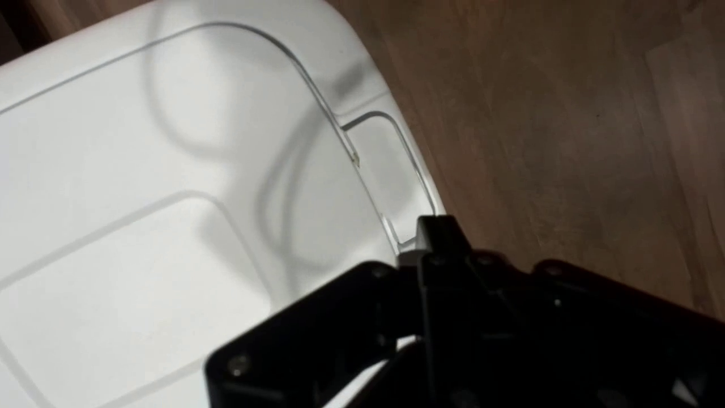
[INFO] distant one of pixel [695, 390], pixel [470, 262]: pixel [470, 262]
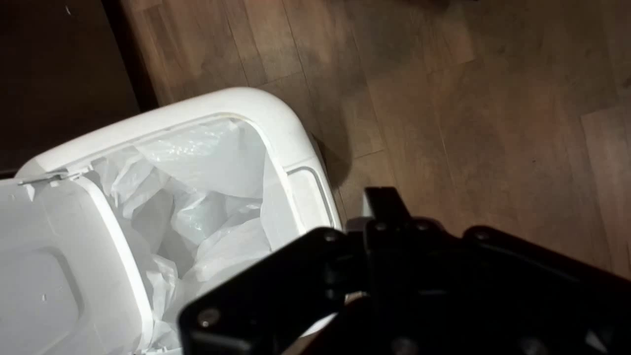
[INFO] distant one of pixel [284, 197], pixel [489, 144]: pixel [489, 144]
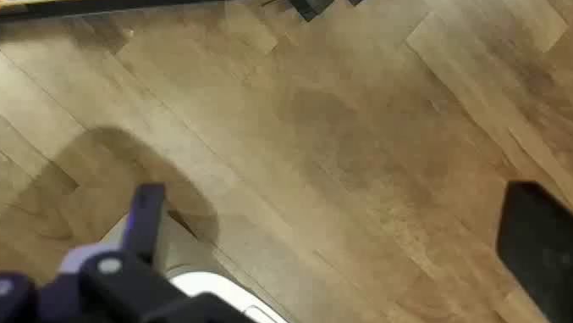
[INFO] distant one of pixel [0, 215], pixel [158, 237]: pixel [0, 215]
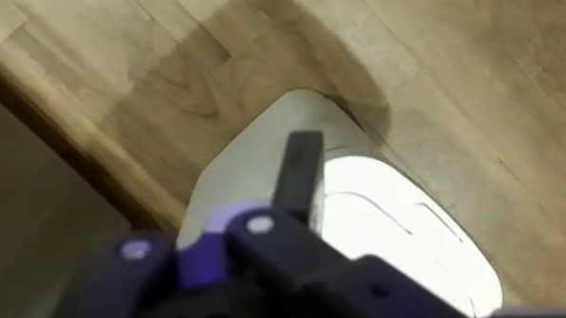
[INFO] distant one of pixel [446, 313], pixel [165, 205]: pixel [165, 205]
